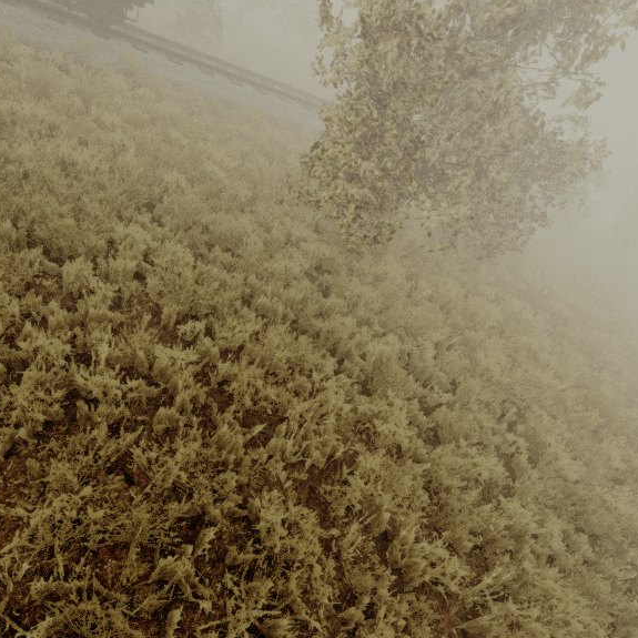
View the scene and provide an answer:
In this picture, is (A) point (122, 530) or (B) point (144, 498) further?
(B) point (144, 498)

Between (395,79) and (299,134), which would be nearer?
(395,79)

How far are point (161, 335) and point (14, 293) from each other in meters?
1.57

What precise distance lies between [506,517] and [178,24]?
2103 cm

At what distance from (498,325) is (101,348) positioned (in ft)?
24.7

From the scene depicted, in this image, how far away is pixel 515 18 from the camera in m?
5.12

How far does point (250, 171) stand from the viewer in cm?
817

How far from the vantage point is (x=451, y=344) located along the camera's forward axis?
282 inches

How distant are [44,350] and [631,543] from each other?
25.9ft

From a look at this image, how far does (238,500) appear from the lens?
126 inches

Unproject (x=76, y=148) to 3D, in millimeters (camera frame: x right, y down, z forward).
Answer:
(-4294, -3020, 6034)

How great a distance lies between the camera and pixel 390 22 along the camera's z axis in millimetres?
5134

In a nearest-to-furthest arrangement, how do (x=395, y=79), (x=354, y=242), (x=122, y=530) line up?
1. (x=122, y=530)
2. (x=395, y=79)
3. (x=354, y=242)

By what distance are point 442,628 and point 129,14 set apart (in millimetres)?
21665

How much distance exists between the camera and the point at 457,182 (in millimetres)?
6853

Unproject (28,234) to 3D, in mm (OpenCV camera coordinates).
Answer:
(-3905, -1136, 4599)

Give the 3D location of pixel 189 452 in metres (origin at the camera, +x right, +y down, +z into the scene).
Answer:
(-1.11, 1.12, 3.00)

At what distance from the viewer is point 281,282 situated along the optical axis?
5434mm

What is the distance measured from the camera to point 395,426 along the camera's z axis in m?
4.29

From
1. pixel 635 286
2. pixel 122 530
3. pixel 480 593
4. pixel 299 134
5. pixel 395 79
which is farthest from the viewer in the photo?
pixel 635 286

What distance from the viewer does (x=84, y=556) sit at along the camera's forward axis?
254 cm

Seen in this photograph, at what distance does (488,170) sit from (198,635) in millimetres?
8978
